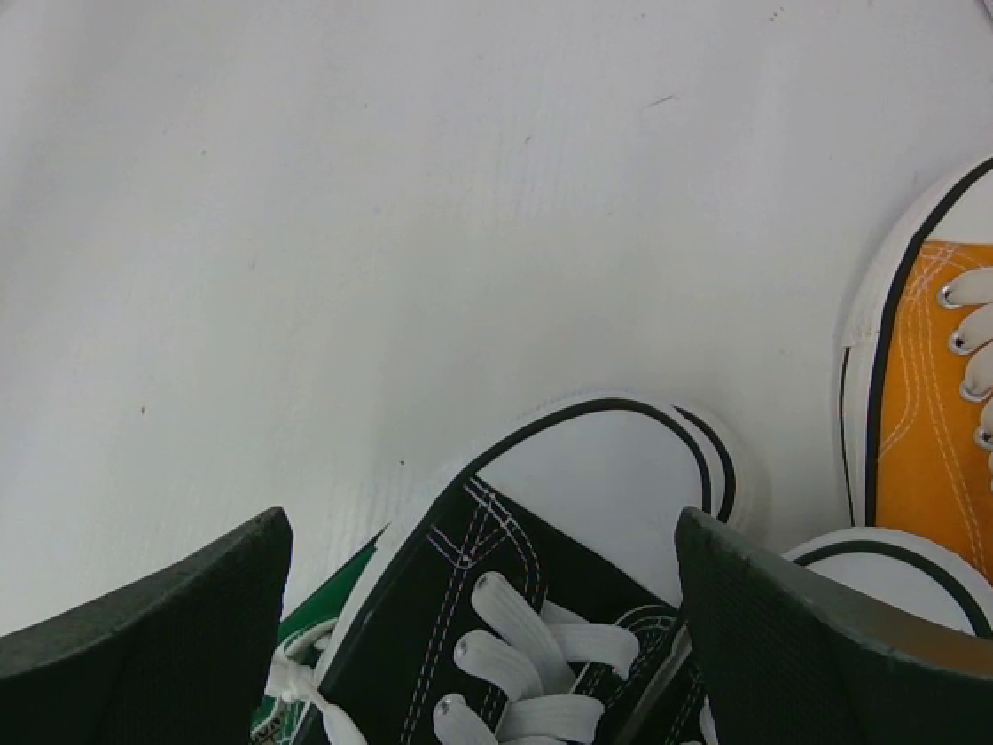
(1) From the camera's view, the space between the orange shoe seen at (970,391) and the black shoe seen at (509,603) lies on which side of the orange shoe seen at (970,391), right or left? Answer in JSON.
Solution: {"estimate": "left"}
(2) To stop the orange shoe seen at (970,391) from being pushed sideways into the black shoe seen at (509,603), which side of the orange shoe seen at (970,391) should a stopper go on, left or right, as the camera sees it? Answer in JSON.
Solution: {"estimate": "left"}
